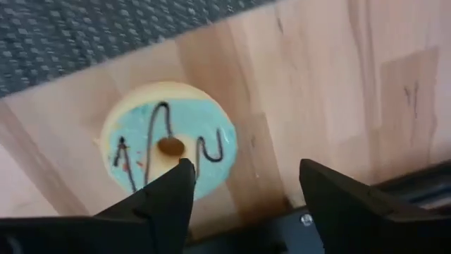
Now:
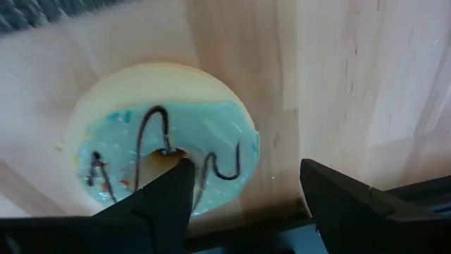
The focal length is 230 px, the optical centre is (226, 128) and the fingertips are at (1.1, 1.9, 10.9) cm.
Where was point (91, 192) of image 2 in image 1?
[114, 172]
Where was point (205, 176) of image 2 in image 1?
[198, 158]
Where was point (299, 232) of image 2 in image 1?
[289, 223]
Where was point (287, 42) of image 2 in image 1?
[246, 66]
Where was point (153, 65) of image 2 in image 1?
[158, 83]
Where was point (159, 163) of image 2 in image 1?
[163, 155]
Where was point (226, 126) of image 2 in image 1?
[209, 116]
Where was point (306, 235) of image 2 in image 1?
[295, 226]
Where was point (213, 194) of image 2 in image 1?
[205, 176]
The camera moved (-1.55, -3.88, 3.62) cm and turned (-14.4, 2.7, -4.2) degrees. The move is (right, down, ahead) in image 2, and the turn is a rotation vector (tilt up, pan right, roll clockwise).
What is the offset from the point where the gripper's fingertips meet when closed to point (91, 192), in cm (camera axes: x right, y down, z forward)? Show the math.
In image 1: (114, 172)
Lens distortion: small
Without the rotation = (114, 172) rotated by (14.4, -2.7, 4.2) degrees = (101, 105)
Shift in y = 105 − 192 = -87 px
Pixels from centre = 105 − 128 = -23 px
Depth = (focal length × move down − pixels from centre × move ahead) ÷ shift = (230 × (-3.88) − (-23) × 3.62) ÷ (-87) = (-892.4 − (-83.26)) ÷ (-87) = -809.14 ÷ (-87) = 9.3 cm
Right of the camera = (x − centre x) × depth ÷ focal length = (91 − 226) × 9.3 ÷ 230 = -5.5 cm
Down from the camera = (y − centre y) × depth ÷ focal length = (192 − 128) × 9.3 ÷ 230 = 2.6 cm
Offset = (right, down, depth) − fingertips = (-5.5, 2.6, 9.3) − (1.1, 1.9, 10.9) = (-6.6, 0.7, -1.6) cm
Would the fingertips close on that exact spot? no
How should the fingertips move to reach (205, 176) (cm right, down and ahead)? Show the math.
In image 1: (198, 158)
Lens distortion: small
Without the rotation = (198, 158) rotated by (14.4, -2.7, 4.2) degrees = (187, 97)
Shift in y = 97 − 176 = -79 px
Pixels from centre = 97 − 128 = -31 px
Depth = (focal length × move down − pixels from centre × move ahead) ÷ shift = (230 × (-3.88) − (-31) × 3.62) ÷ (-79) = (-892.4 − (-112.22)) ÷ (-79) = -780.18 ÷ (-79) = 9.9 cm
Right of the camera = (x − centre x) × depth ÷ focal length = (205 − 226) × 9.9 ÷ 230 = -0.9 cm
Down from the camera = (y − centre y) × depth ÷ focal length = (176 − 128) × 9.9 ÷ 230 = 2.1 cm
Offset = (right, down, depth) − fingertips = (-0.9, 2.1, 9.9) − (1.1, 1.9, 10.9) = (-2.0, 0.2, -1.0) cm
Would the fingertips close on that exact spot? yes
